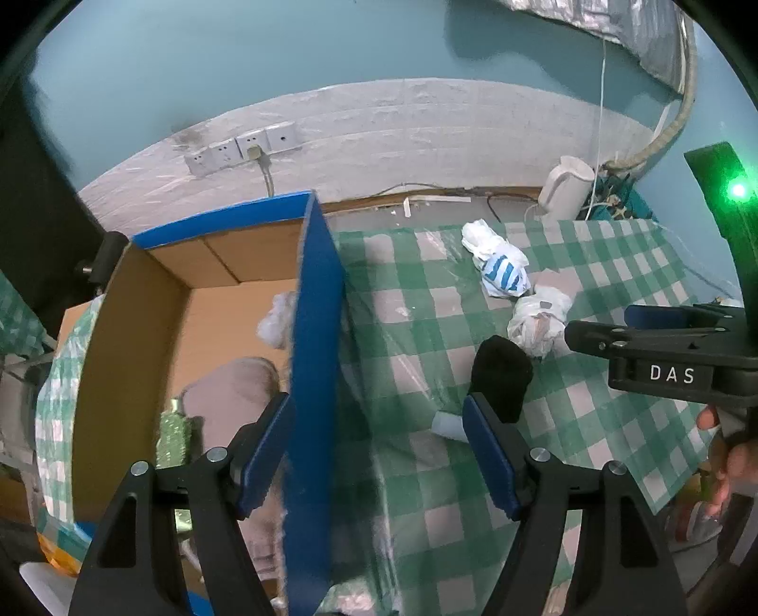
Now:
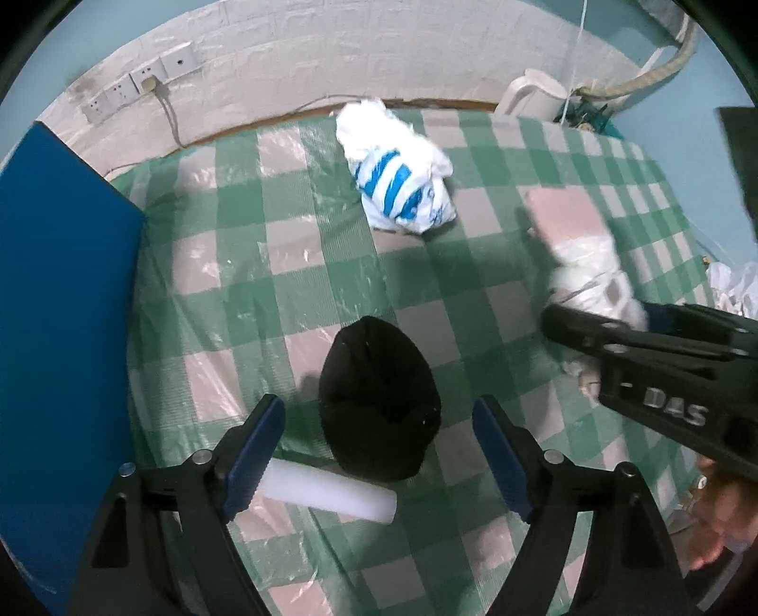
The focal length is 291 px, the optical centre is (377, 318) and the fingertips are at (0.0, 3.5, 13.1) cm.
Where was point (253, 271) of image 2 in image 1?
[426, 314]
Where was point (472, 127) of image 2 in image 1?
[532, 232]
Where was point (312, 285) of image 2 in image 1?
[458, 324]
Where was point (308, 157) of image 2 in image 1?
[447, 252]
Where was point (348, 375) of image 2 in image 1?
[492, 361]
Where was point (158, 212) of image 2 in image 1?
[357, 271]
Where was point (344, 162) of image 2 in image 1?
[468, 258]
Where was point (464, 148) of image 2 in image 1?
[529, 247]
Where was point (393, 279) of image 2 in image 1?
[499, 323]
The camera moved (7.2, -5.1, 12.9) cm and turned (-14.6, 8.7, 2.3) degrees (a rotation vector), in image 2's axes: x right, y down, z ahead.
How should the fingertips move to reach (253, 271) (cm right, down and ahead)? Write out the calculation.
Same point in image 1: (426, 314)
Lens distortion: too large to triangulate
Estimated depth ≈ 14.7 cm
Right of the camera ≈ -6.7 cm
Down from the camera ≈ -2.6 cm
Offset = (right, down, depth) - fingertips = (-6.7, -2.6, 14.7) - (0.0, 3.5, 13.1) = (-6.7, -6.1, 1.6) cm
Would the fingertips close on that exact spot? no
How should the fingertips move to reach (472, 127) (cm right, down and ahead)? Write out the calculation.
Same point in image 1: (532, 232)
Lens distortion: too large to triangulate
Estimated depth ≈ 17.9 cm
Right of the camera ≈ 7.3 cm
Down from the camera ≈ -14.7 cm
Offset = (right, down, depth) - fingertips = (7.3, -14.7, 17.9) - (0.0, 3.5, 13.1) = (7.3, -18.2, 4.8) cm
Would the fingertips close on that exact spot? no
